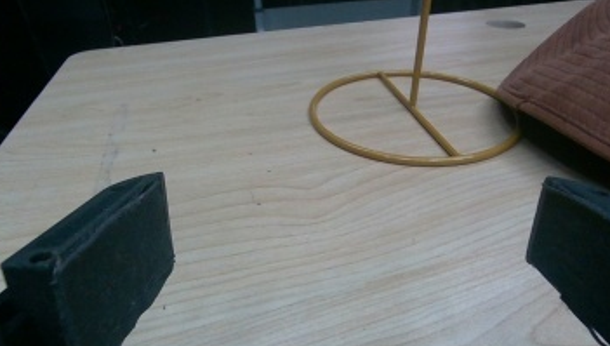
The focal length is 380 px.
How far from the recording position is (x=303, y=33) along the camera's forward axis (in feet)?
1.65

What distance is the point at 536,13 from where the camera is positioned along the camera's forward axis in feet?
1.79

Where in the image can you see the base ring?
[416, 119]

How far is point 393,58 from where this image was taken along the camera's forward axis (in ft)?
1.33

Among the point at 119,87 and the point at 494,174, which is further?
the point at 119,87

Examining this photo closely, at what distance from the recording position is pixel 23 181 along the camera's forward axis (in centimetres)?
24.3

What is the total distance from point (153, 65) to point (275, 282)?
13.44 inches

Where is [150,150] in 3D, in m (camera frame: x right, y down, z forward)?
(-0.108, -0.016, 0.267)

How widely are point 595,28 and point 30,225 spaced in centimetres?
39.5

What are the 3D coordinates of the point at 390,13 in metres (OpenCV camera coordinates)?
(0.416, -0.777, 1.828)

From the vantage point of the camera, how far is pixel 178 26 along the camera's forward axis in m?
1.68

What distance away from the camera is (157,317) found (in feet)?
0.51

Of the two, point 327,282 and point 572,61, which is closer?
point 327,282

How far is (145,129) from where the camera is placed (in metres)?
0.29

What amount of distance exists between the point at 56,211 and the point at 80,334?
0.19m

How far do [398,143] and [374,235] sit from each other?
0.307 feet

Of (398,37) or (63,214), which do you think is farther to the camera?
(398,37)

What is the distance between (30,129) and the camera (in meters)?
0.30
